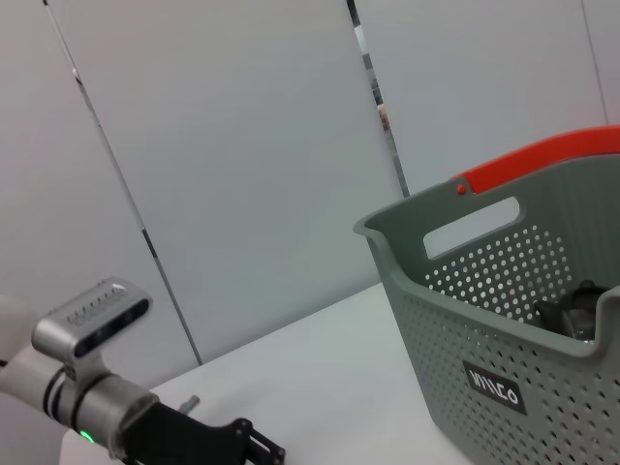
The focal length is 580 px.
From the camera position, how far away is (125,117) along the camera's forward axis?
80.3 cm

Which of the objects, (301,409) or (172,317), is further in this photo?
(172,317)

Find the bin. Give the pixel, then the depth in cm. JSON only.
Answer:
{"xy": [523, 330], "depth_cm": 30.5}

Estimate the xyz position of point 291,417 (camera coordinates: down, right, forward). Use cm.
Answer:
(19.1, -2.6, 62.0)

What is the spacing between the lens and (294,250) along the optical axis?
900 mm

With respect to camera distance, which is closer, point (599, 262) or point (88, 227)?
point (599, 262)

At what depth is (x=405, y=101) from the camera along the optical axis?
86.4 centimetres

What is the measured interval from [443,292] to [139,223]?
47.4cm

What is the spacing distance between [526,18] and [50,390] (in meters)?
0.608

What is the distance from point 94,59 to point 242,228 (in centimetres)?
30.1

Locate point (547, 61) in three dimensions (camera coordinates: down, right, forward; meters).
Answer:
(-0.196, 0.260, 0.664)

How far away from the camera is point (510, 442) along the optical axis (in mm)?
369

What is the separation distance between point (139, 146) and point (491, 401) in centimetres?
61.0

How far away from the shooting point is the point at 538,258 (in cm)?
56.3

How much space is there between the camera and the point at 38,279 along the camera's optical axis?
80.6 cm

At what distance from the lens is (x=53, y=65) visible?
2.520ft

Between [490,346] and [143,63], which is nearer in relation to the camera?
[490,346]

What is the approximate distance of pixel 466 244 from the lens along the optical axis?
1.778ft
